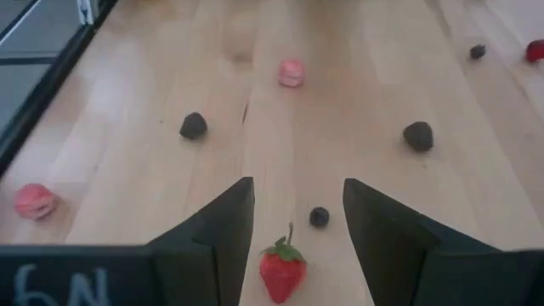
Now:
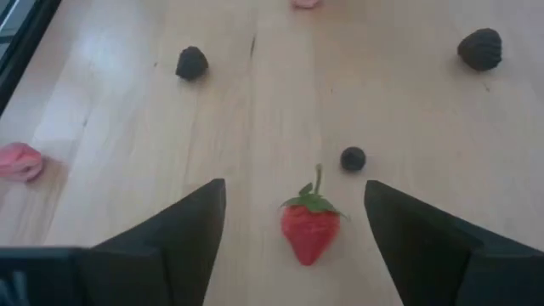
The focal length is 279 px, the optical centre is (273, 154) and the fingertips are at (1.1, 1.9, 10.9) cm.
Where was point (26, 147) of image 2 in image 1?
[43, 188]
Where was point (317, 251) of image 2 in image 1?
[287, 292]
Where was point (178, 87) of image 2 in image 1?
[180, 145]
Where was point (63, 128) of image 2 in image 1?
[74, 172]
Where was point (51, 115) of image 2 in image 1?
[65, 159]
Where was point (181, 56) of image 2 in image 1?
[185, 120]
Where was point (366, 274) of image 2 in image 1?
out of view
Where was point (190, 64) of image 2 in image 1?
[193, 127]
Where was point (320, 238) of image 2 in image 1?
[289, 281]
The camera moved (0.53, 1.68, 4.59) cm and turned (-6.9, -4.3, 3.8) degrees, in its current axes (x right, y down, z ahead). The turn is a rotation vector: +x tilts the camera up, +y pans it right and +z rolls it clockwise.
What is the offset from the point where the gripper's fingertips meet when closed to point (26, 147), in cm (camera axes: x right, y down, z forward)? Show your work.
Same point in image 1: (43, 188)
Lens distortion: small
Without the rotation = (43, 188) rotated by (6.9, 4.3, -3.8) degrees = (80, 167)
Parallax in x = 80 - 26 = 54 px
Pixels from centre = 80 - 273 = -193 px
Depth = (focal length * move right - pixels from centre * move ahead) / parallax = (279 * 0.53 - (-193) * 4.59) / 54 = (147.87 - (-885.87)) / 54 = 1033.74 / 54 = 19.1 cm
Right of the camera: about -17.1 cm
Down from the camera: about -0.5 cm
From the fingertips = (right, down, depth) - fingertips = (-17.1, -0.5, 19.1) - (1.1, 1.9, 10.9) = (-18.2, -2.4, 8.2) cm
Between the fingers? no
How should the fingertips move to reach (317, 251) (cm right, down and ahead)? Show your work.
Same point in image 1: (287, 292)
Lens distortion: small
Without the rotation = (287, 292) rotated by (6.9, 4.3, -3.8) degrees = (315, 251)
Parallax in x = 315 - 317 = -2 px, too small to triangulate
Depth: about 13.8 cm
Right of the camera = (x - centre x) * depth / focal length = (317 - 273) * 13.8 / 279 = 2.2 cm
Down from the camera = (y - centre y) * depth / focal length = (251 - 154) * 13.8 / 279 = 4.8 cm
From the fingertips = (right, down, depth) - fingertips = (2.2, 4.8, 13.8) - (1.1, 1.9, 10.9) = (1.1, 2.9, 2.9) cm
Between the fingers? no
